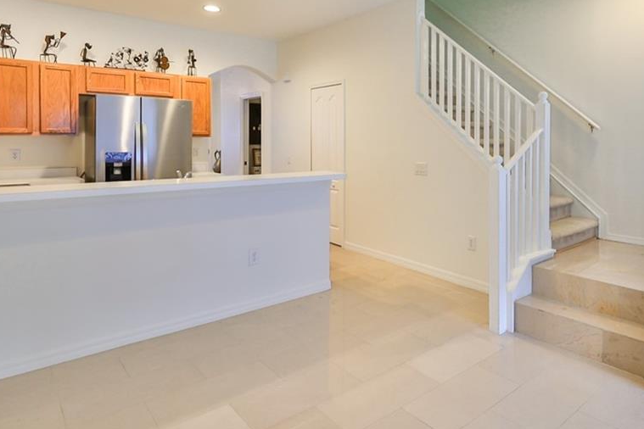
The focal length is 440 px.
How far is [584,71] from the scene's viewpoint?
380cm

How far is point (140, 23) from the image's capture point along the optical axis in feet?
17.6

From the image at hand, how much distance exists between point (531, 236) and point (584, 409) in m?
1.42

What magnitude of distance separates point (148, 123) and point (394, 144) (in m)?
2.68

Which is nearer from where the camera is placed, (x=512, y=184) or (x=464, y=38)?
(x=512, y=184)

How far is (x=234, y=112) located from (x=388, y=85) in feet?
14.7

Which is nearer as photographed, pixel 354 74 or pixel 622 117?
pixel 622 117

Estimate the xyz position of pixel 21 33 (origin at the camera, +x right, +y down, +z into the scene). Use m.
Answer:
(-2.92, -1.90, 4.88)

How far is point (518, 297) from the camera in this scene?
10.1 ft

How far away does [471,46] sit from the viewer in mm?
5069

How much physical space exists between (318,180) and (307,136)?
2264mm

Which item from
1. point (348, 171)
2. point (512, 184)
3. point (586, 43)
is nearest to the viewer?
point (512, 184)

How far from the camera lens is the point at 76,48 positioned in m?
5.12

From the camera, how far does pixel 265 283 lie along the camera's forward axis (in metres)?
3.84

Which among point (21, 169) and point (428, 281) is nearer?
point (428, 281)

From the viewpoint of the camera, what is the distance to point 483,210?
12.2 feet

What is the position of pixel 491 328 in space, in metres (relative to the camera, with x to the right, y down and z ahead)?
(1.25, 0.79, 3.06)

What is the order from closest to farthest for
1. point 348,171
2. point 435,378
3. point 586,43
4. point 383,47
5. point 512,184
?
point 435,378
point 512,184
point 586,43
point 383,47
point 348,171

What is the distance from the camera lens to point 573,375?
7.97ft

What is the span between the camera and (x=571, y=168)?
13.5 ft

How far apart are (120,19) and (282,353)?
170 inches

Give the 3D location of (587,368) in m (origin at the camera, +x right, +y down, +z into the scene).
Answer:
(1.61, 0.90, 2.48)

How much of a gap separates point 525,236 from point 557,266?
0.32 meters
